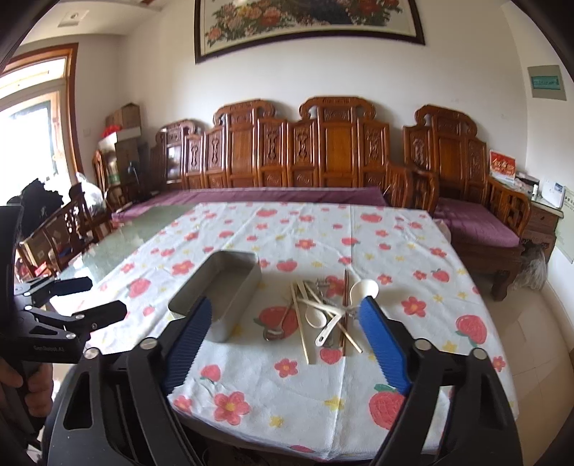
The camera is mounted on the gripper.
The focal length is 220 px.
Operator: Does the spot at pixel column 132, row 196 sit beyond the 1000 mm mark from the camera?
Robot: Yes
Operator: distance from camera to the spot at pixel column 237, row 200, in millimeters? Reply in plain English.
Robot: The spot at pixel column 237, row 200 has a depth from the camera of 1312 mm.
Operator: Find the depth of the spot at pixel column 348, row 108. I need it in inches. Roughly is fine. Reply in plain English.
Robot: From the lens, the spot at pixel column 348, row 108 is about 48 in away.
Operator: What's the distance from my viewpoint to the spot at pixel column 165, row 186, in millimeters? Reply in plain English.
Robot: The depth of the spot at pixel column 165, row 186 is 1801 mm.
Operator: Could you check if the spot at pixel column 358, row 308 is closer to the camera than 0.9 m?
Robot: Yes
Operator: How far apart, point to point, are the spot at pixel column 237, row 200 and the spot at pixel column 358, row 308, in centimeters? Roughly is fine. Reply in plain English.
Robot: The estimated distance from the spot at pixel column 358, row 308 to the spot at pixel column 237, row 200 is 109 cm.
